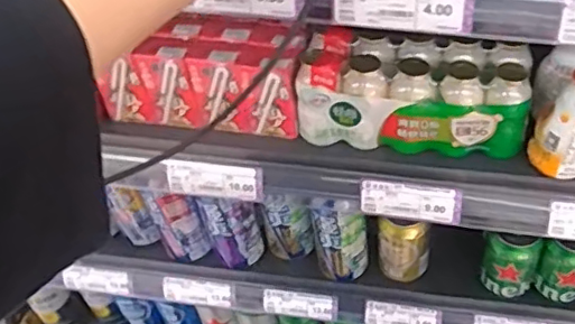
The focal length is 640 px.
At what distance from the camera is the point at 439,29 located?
44.9 centimetres

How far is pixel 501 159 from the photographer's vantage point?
59.8cm

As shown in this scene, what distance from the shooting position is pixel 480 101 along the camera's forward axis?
566 millimetres

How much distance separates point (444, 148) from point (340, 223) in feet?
0.59

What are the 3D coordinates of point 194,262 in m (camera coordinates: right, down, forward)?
(-0.120, 0.135, 0.868)

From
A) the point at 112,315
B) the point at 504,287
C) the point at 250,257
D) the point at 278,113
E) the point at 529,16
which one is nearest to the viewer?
the point at 529,16

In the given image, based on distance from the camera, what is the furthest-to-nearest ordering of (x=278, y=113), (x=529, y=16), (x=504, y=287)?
(x=504, y=287) → (x=278, y=113) → (x=529, y=16)

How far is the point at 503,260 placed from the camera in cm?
71.5

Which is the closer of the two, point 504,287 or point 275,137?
point 275,137

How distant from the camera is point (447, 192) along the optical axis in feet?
1.96

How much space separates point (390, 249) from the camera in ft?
2.51

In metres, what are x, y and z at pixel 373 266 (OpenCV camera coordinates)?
(0.113, 0.136, 0.816)

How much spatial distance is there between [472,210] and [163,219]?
0.39m

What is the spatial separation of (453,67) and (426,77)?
0.086 ft

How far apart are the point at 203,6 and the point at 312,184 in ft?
0.72

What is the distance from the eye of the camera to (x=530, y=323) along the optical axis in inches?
29.70

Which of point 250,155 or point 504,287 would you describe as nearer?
point 250,155

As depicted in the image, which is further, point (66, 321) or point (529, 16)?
point (66, 321)

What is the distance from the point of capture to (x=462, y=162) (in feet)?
1.98

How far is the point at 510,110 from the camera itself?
55.8cm

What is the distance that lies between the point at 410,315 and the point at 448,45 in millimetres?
363

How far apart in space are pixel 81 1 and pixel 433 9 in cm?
23.3

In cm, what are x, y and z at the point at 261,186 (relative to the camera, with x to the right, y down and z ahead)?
(-2.4, 2.5, 65.0)
